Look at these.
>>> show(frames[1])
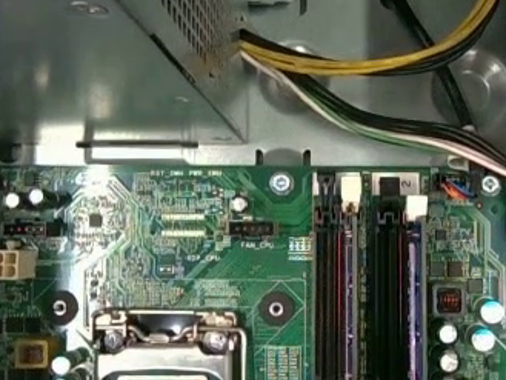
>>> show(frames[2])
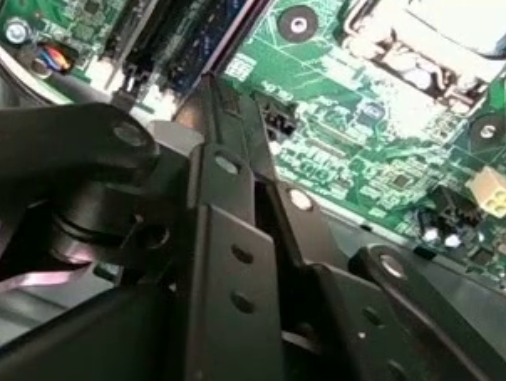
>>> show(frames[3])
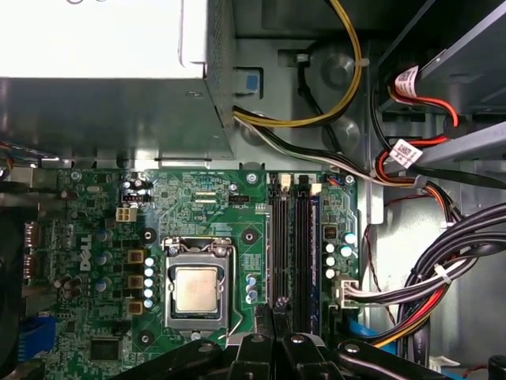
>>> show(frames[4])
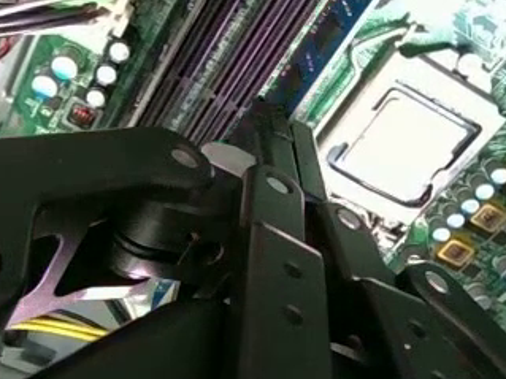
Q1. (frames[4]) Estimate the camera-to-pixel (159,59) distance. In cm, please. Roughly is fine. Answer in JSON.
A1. {"estimate_cm": 18}

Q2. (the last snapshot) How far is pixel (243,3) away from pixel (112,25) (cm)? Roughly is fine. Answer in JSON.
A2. {"estimate_cm": 4}

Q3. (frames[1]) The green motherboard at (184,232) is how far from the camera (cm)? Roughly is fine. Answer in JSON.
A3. {"estimate_cm": 22}

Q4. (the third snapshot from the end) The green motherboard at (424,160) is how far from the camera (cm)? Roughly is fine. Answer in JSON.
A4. {"estimate_cm": 24}

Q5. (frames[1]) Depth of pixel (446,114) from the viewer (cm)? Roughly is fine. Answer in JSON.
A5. {"estimate_cm": 22}

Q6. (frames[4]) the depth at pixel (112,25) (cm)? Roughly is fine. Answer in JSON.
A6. {"estimate_cm": 17}

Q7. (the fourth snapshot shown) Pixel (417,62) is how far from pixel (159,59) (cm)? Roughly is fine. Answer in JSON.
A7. {"estimate_cm": 8}

